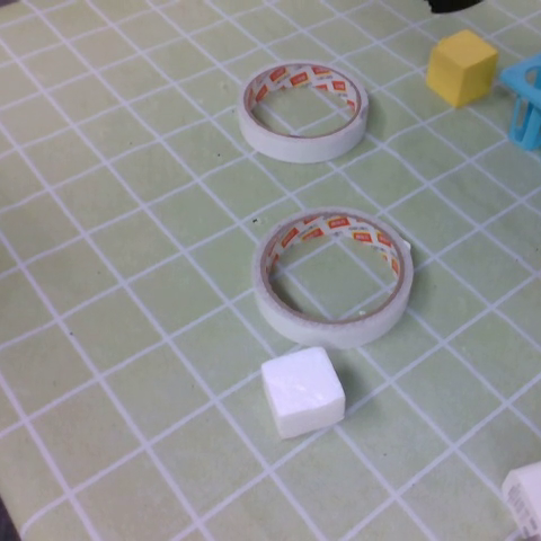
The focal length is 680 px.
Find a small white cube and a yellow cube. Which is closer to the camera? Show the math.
Small white cube: at (302, 388), depth: about 35.2 cm
Yellow cube: at (462, 62), depth: about 52.4 cm
Depths: 35.2 < 52.4
Answer: small white cube
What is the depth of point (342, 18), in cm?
61.7
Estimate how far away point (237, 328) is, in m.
0.40
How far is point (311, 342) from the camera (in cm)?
39.4
